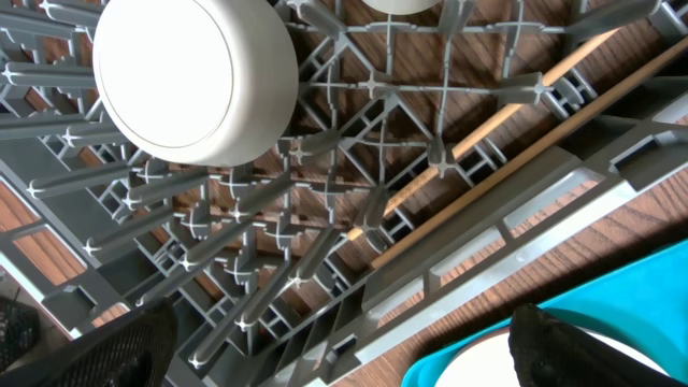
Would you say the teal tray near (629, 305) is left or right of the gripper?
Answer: right
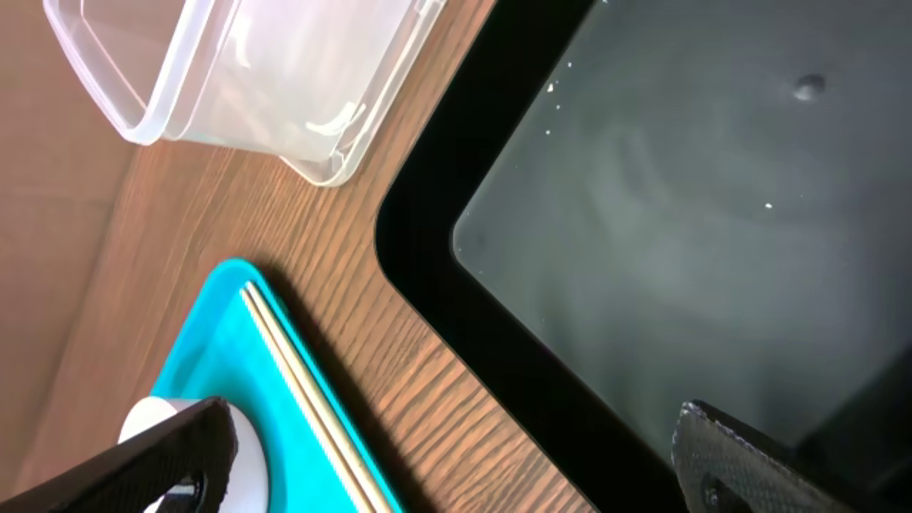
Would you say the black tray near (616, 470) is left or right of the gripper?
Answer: right
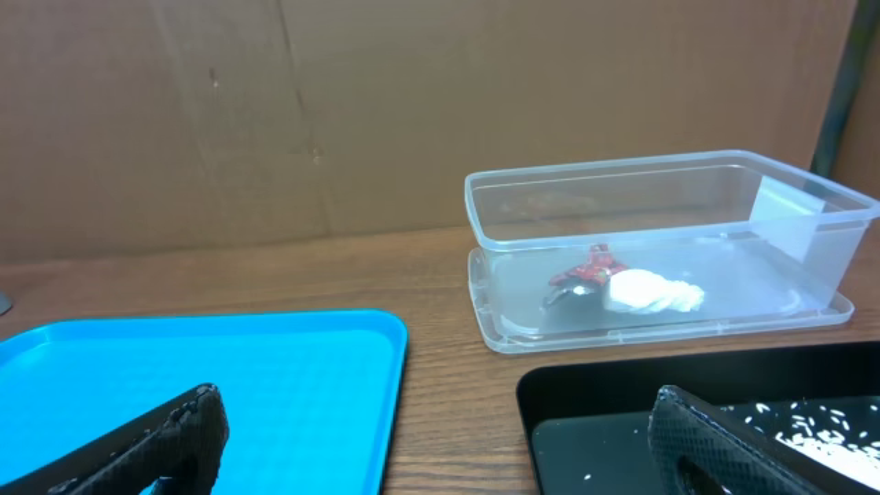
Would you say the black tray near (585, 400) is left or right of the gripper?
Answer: right
